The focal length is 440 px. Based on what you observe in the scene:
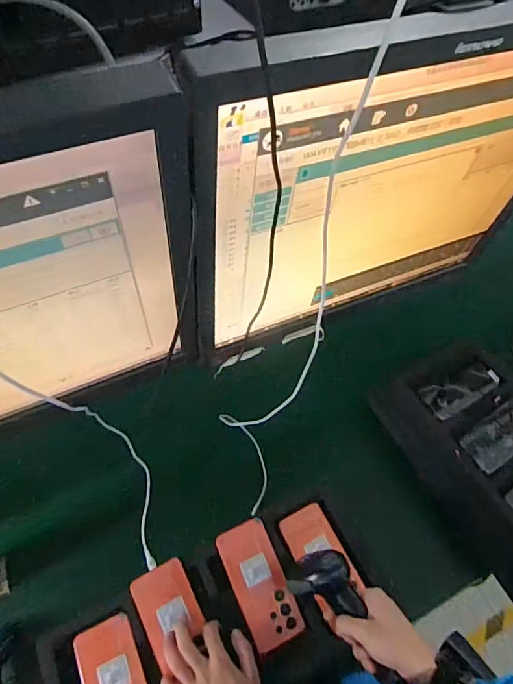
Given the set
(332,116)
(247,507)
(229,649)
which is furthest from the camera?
(247,507)

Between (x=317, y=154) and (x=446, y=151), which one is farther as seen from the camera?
(x=446, y=151)

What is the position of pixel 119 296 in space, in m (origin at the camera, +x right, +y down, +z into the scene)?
(-0.102, -0.034, 0.329)

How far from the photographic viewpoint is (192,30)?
342 mm

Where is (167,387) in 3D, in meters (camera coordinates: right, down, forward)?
(-0.149, 0.076, 0.744)

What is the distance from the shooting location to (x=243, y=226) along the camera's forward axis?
1.061 feet

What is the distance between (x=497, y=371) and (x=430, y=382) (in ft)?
0.446

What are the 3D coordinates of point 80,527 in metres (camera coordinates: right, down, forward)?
(-0.330, 0.350, 0.832)

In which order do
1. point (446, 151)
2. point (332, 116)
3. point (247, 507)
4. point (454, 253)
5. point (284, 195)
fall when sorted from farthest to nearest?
point (247, 507), point (454, 253), point (446, 151), point (284, 195), point (332, 116)

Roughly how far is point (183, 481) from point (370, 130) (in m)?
0.585

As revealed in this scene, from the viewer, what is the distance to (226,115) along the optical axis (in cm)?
24.2

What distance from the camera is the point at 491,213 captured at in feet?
1.559

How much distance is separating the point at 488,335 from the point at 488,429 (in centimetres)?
23.2

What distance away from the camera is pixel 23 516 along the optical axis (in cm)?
75.3

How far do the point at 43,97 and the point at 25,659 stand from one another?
0.751m

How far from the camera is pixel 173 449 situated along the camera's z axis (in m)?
0.726

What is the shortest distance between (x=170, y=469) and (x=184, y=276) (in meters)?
0.460

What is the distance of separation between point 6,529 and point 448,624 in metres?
1.212

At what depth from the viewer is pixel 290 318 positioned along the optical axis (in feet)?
1.598

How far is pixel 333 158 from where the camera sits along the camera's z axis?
0.300 metres

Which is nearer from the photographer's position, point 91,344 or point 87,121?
point 87,121

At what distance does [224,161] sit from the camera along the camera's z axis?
267 mm

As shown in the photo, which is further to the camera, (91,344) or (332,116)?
(91,344)
